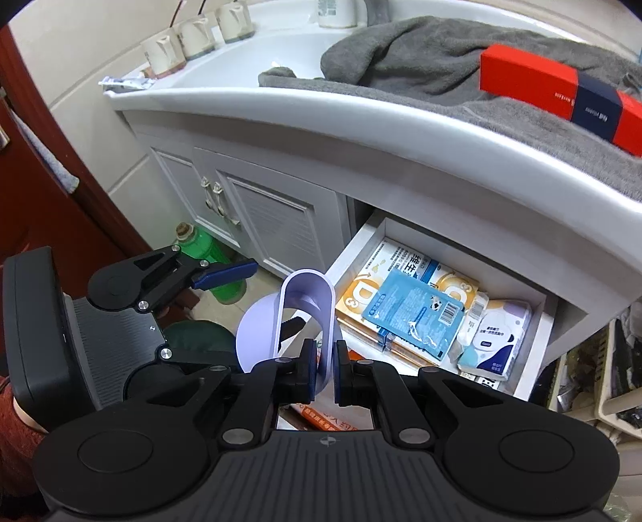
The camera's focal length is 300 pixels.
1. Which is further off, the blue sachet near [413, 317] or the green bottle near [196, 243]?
green bottle
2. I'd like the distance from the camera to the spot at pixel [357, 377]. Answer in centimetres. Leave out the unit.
9.5
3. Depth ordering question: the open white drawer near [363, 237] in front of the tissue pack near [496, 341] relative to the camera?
No
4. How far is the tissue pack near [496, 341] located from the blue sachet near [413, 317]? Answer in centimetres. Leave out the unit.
9.3
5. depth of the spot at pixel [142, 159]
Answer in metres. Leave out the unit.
0.605
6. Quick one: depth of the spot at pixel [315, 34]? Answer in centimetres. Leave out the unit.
43.0
